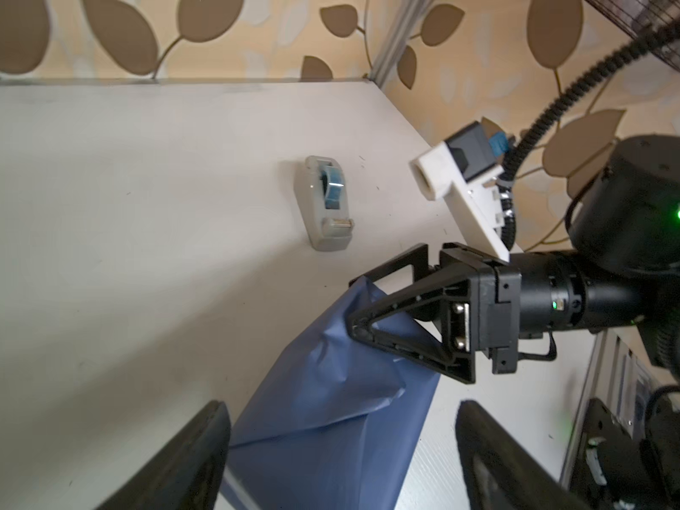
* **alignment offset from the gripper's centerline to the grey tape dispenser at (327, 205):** left: 21 mm and down: 26 mm
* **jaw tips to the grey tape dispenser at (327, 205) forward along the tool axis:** 292 mm
